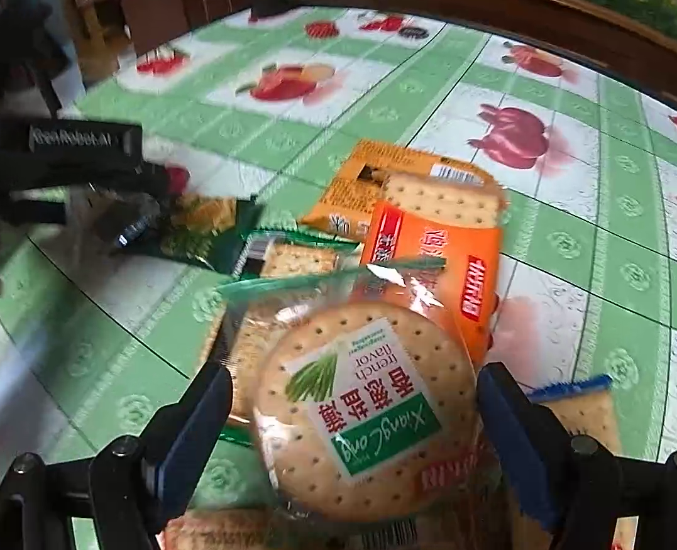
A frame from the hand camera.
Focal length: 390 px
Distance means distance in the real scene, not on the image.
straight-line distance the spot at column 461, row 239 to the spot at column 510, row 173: 12 centimeters
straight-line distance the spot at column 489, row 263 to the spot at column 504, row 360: 5 centimeters
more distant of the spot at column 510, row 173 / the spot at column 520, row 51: The spot at column 520, row 51
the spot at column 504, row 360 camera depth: 16 centimeters
